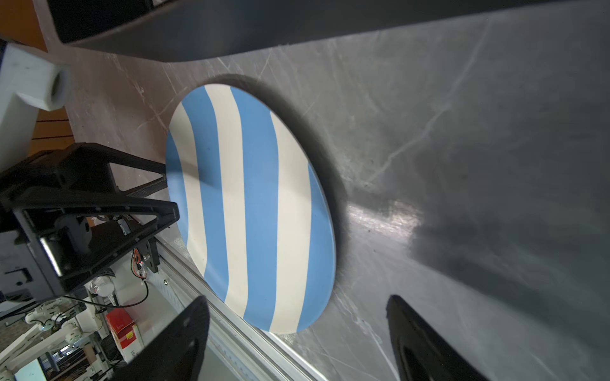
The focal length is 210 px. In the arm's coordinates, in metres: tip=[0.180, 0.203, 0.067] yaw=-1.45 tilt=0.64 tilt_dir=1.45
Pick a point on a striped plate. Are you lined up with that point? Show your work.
Striped plate: pixel (255, 224)
Spot straight below the gripper: (346, 245)
Offset right in the image ≈ -0.077 m
Offset up in the image ≈ -0.008 m, ignoring height (the point only appears above the landing spot because of the viewpoint)
Image right, in the arm's axes = (cos(yaw), sin(yaw)) = (cos(-1.45), sin(-1.45)) = (0.121, -0.993)
Image up, in the arm's axes = (-sin(yaw), cos(yaw)) = (0.993, 0.121)
Move = offset right * image right + offset up * image up = -0.077 * (0.121, -0.993) + (-0.008) * (0.993, 0.121) = (-0.017, 0.075) m
New position = tip + move = (0.180, 0.203) + (-0.017, 0.075) = (0.163, 0.278) m
Length of the move = sqrt((-0.017)^2 + 0.075^2) = 0.077 m
Lined up (within 0.02 m)? 0.077 >= 0.02, so no
